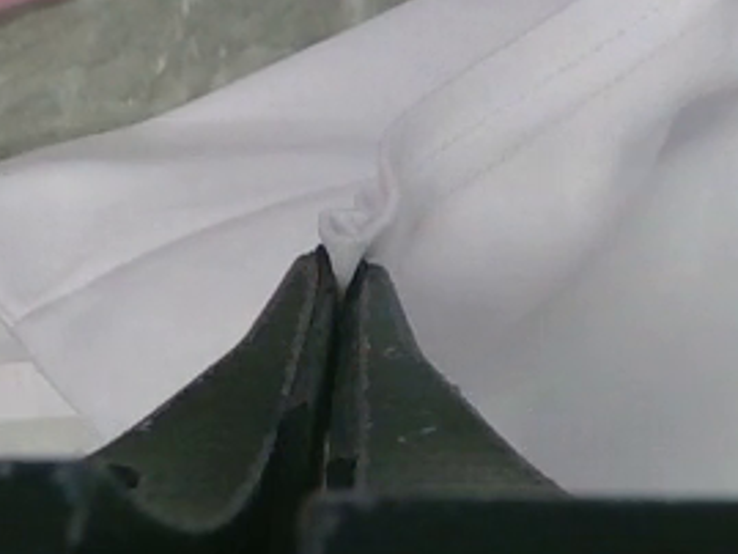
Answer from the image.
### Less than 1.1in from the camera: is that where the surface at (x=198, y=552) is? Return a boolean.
false

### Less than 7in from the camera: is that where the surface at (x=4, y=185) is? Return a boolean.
false

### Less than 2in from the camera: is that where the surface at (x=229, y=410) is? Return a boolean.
false

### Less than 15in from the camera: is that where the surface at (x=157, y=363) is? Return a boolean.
true

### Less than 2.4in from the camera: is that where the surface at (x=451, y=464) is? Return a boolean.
false

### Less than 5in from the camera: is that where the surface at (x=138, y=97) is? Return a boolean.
false

